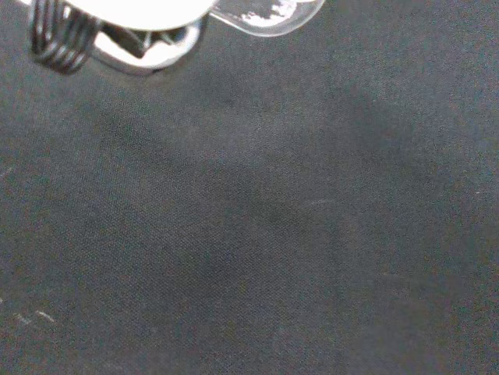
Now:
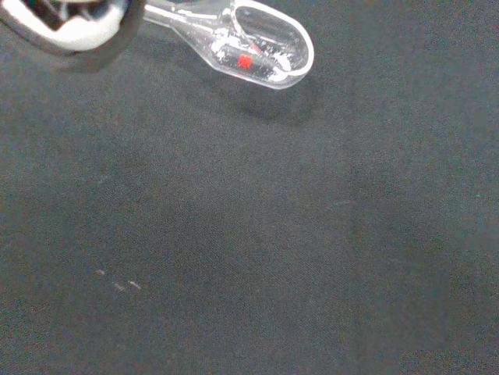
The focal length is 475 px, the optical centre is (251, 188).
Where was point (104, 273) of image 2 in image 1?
[2, 301]
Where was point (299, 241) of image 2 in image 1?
[266, 251]
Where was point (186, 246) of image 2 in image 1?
[118, 261]
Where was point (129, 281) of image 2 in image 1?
[37, 311]
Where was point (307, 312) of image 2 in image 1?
[276, 345]
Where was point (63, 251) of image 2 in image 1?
out of view
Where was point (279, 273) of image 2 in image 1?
[241, 294]
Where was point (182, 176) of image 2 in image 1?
[114, 168]
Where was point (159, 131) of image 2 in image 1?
[84, 108]
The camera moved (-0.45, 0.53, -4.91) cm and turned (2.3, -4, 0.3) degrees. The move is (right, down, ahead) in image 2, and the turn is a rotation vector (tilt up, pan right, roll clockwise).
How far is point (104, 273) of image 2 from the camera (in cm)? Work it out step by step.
Same point in image 1: (2, 301)
Lens distortion: small
Corrected for the turn = (2, 301) rotated by (-2.3, 4, -0.3) degrees = (41, 318)
Shift in x = 41 - 104 = -63 px
Pixels from centre = 41 - 251 = -210 px
Depth = (focal length × move right - pixels from centre × move ahead) / shift = (475 × (-0.45) - (-210) × (-4.91)) / (-63) = (-213.75 - 1031.1) / (-63) = -1244.85 / (-63) = 19.8 cm
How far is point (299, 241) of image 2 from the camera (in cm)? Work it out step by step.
Same point in image 1: (266, 251)
Lens distortion: small
Corrected for the turn = (266, 251) rotated by (-2.3, 4, -0.3) degrees = (300, 271)
Shift in y = 271 - 241 = 30 px
Pixels from centre = 271 - 188 = 83 px
Depth = (focal length × move down - pixels from centre × move ahead) / shift = (475 × 0.53 - 83 × (-4.91)) / 30 = (251.75 - (-407.53)) / 30 = 659.28 / 30 = 22.0 cm
